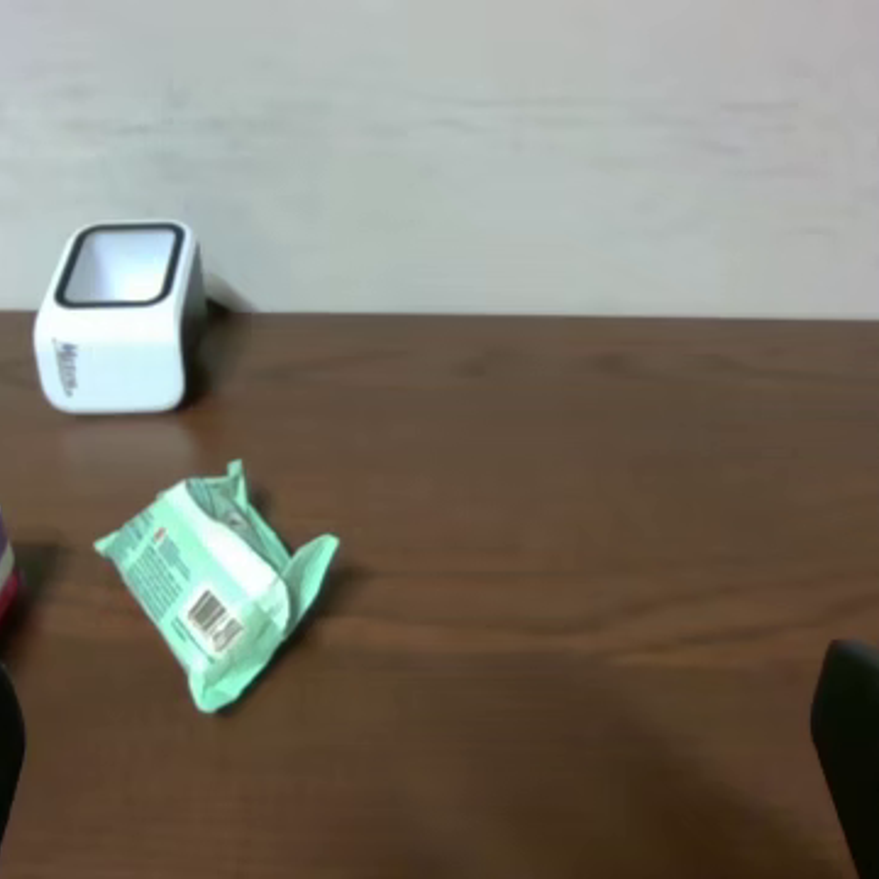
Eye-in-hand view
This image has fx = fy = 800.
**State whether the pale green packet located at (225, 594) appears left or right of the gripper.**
left

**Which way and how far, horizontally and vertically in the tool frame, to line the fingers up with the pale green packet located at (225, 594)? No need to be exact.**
left: 7 centimetres and down: 11 centimetres

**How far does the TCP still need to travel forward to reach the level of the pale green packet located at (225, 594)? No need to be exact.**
about 18 centimetres

